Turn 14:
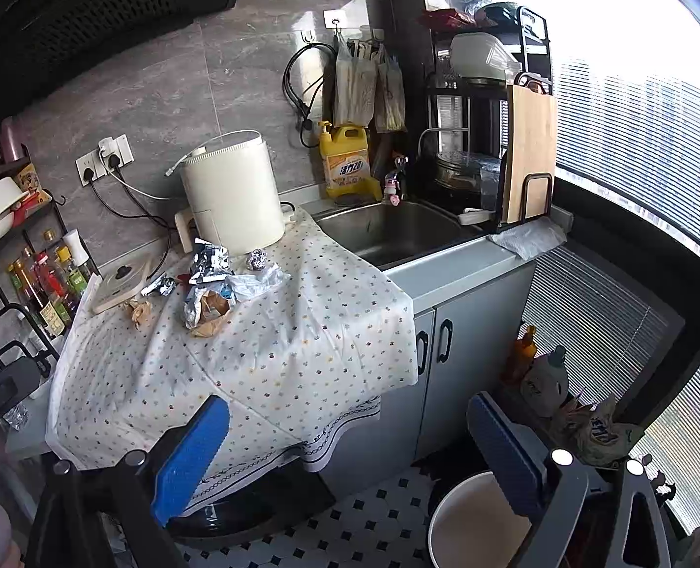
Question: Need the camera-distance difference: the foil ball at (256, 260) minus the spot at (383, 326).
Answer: About 5.1 inches

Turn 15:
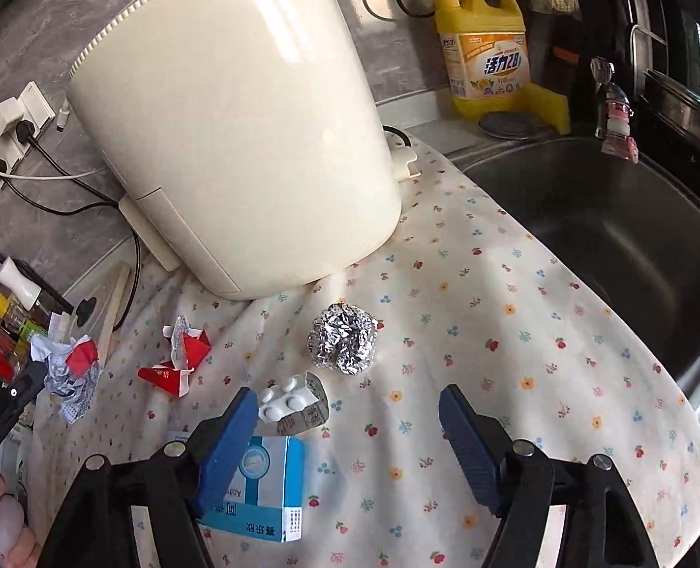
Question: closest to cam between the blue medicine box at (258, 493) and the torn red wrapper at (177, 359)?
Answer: The blue medicine box

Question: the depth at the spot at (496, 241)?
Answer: About 8.0 inches

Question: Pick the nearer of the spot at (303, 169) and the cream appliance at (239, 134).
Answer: The cream appliance at (239, 134)

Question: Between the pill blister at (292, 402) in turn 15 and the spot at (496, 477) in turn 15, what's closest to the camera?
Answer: The spot at (496, 477) in turn 15

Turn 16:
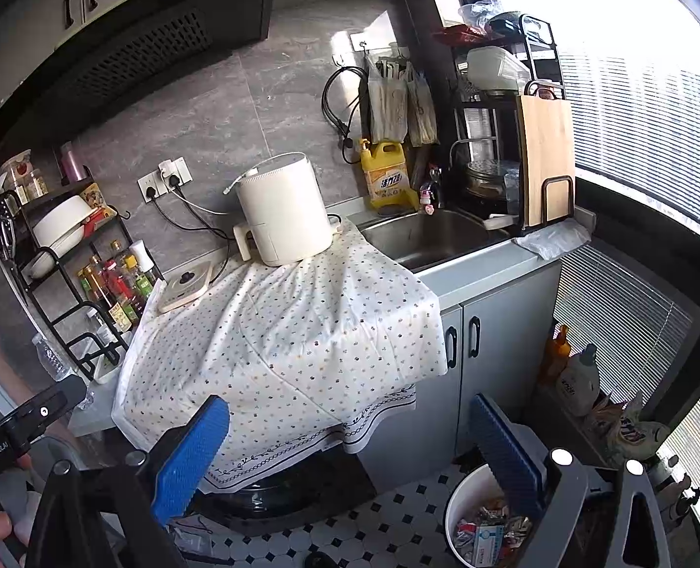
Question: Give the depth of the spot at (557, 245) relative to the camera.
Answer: About 22.8 inches

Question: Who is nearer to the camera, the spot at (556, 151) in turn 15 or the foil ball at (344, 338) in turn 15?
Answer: The foil ball at (344, 338) in turn 15

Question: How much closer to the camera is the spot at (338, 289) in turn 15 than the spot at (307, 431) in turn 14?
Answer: 9.3 inches

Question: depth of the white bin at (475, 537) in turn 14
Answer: About 17.5 inches

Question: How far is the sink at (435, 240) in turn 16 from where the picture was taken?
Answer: About 36.5 inches

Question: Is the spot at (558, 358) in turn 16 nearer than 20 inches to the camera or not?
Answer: No

